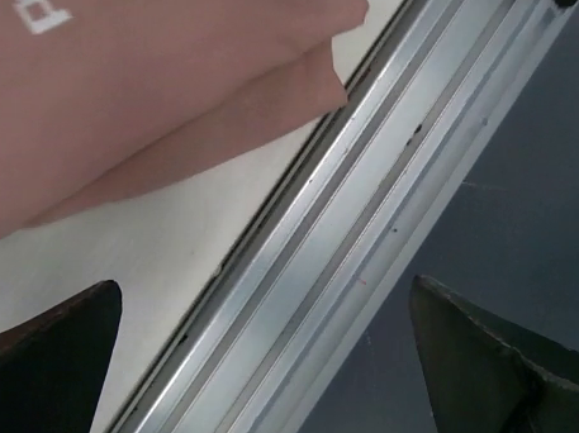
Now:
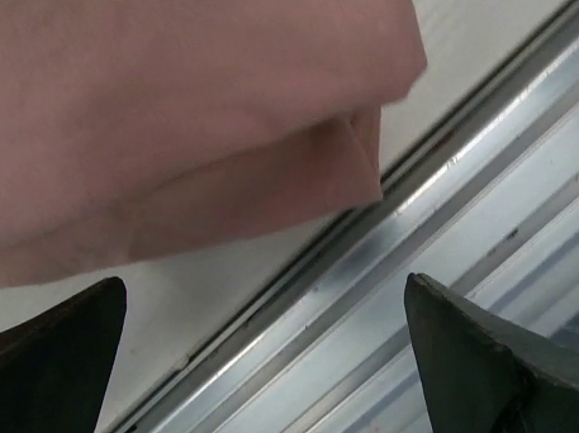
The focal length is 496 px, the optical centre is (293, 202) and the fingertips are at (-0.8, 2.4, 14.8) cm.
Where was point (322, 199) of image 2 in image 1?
[312, 105]
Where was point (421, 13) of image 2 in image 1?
out of view
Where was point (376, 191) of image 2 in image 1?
[343, 96]
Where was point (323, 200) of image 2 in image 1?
[313, 106]
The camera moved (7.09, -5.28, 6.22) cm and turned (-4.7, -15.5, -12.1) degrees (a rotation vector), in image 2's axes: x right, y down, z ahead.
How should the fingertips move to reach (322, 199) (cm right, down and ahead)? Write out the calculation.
Match in image 1: (312, 105)
Lens distortion: small
Without the rotation = (312, 105) rotated by (4.7, 15.5, 12.1) degrees = (479, 77)
Parallax in x = 479 − 322 = 157 px
Pixels from centre = 479 − 293 = 186 px
Depth = (focal length × move right − pixels from centre × move ahead) / parallax = (496 × 7.09 − 186 × 6.22) / 157 = (3516.64 − 1156.92) / 157 = 2359.72 / 157 = 15.0 cm
Right of the camera = (x − centre x) × depth / focal length = (322 − 293) × 15.0 / 496 = 0.9 cm
Down from the camera = (y − centre y) × depth / focal length = (199 − 202) × 15.0 / 496 = -0.1 cm
From the fingertips = (right, down, depth) − fingertips = (0.9, -0.1, 15.0) − (-0.8, 2.4, 14.8) = (1.7, -2.5, 0.2) cm
If I closed now, would that point be between the fingertips? no
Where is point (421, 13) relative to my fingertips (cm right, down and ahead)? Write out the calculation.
Match in image 1: out of view, so can't triangulate
Depth ≈ 15.1 cm
Right of the camera = (x − centre x) × depth / focal length = (421 − 293) × 15.1 / 496 = 3.9 cm
Down from the camera = (y − centre y) × depth / focal length = (13 − 202) × 15.1 / 496 = -5.8 cm
From the fingertips = (right, down, depth) − fingertips = (3.9, -5.8, 15.1) − (-0.8, 2.4, 14.8) = (4.7, -8.2, 0.3) cm
If I closed now, would that point be between the fingertips? no
